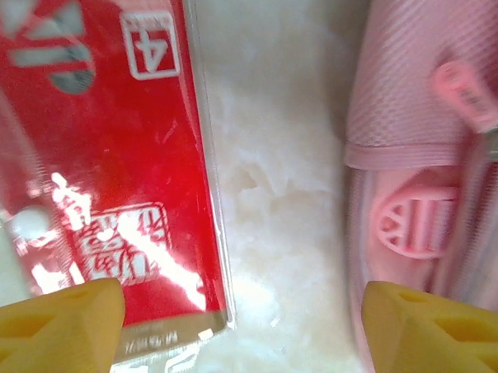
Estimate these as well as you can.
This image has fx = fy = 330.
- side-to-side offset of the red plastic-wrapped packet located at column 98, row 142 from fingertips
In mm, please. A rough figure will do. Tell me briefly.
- 55 mm to the left, more or less.
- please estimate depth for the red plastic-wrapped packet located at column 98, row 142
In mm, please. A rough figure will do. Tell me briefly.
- Depth: 122 mm.
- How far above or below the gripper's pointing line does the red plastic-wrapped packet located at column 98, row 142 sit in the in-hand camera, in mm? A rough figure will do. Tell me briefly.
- Go 30 mm up.
